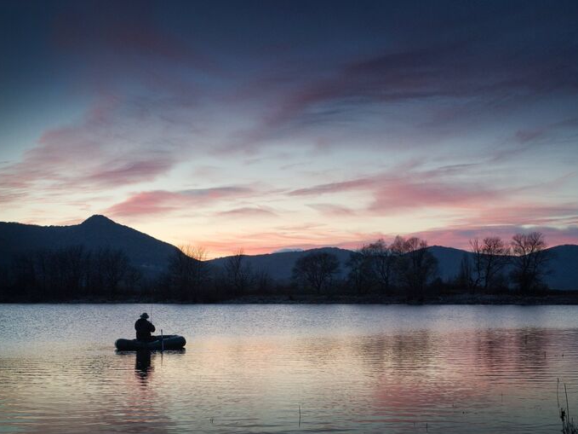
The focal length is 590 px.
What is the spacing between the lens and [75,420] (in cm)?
1756

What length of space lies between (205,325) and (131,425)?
142 feet

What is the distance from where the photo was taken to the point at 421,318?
72.2 metres

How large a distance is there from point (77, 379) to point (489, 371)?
18313 mm

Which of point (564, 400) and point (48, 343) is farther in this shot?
point (48, 343)

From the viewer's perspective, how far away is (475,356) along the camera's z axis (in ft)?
107

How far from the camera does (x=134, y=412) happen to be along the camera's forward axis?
61.4ft

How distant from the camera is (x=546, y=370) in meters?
27.1

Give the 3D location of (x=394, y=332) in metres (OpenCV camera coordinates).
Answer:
(9.08, 9.90, 50.47)

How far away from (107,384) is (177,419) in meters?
7.37

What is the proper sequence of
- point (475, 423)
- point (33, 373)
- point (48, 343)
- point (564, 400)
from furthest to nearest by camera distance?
point (48, 343), point (33, 373), point (564, 400), point (475, 423)

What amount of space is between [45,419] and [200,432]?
16.8 feet

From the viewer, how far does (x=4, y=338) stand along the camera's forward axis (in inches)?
1787

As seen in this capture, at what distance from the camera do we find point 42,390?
2263cm

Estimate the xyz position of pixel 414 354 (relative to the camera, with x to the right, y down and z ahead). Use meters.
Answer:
(7.19, 7.89, 33.70)

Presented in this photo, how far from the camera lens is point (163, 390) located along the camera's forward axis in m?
22.8

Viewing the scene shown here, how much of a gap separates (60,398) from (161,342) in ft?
46.1

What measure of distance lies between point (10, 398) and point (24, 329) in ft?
118

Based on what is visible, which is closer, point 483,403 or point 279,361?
point 483,403

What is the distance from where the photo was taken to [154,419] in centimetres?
1771

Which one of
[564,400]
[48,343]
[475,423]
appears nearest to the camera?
[475,423]

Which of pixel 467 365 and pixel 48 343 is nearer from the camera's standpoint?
pixel 467 365

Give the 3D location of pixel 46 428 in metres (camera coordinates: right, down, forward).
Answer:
(-6.79, 5.92, 16.67)
